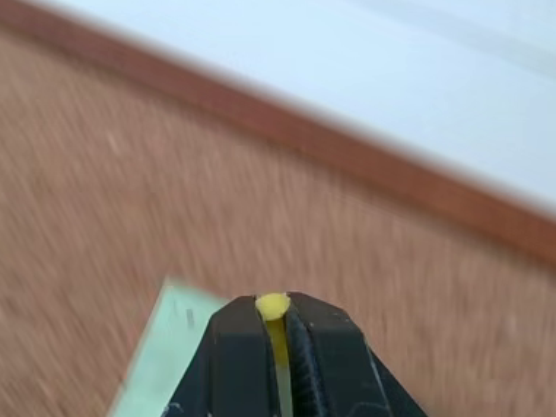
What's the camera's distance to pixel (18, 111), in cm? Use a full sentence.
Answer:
The range from the camera to pixel (18, 111) is 17.2 centimeters.
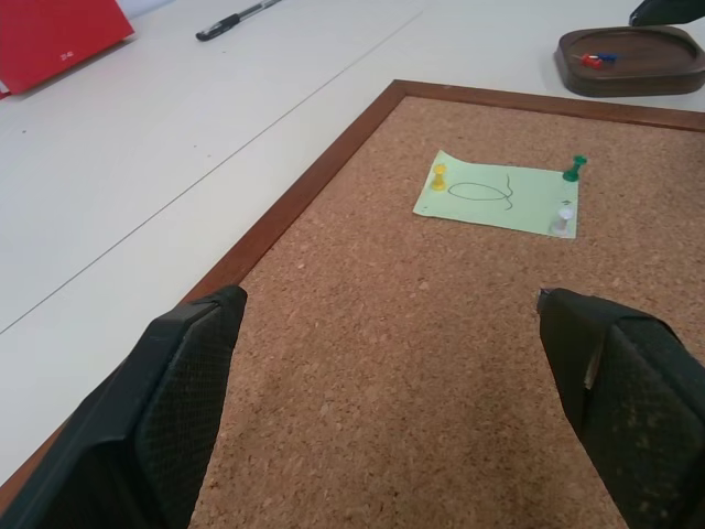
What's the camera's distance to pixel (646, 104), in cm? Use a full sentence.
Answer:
The range from the camera to pixel (646, 104) is 27.7 centimeters.
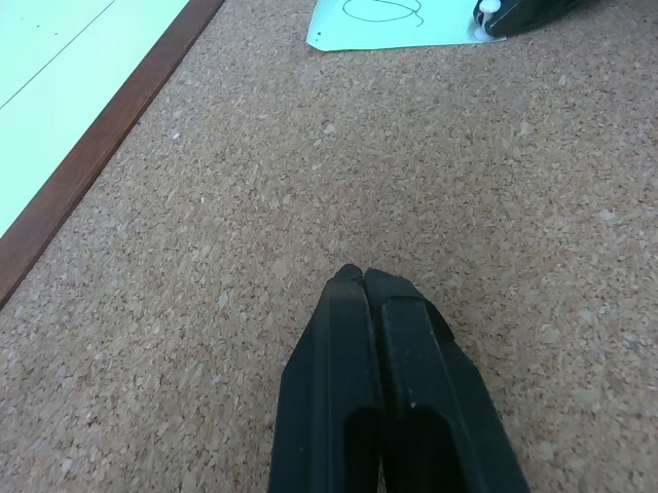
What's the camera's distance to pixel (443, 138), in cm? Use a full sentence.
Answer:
The range from the camera to pixel (443, 138) is 12.4 centimeters.
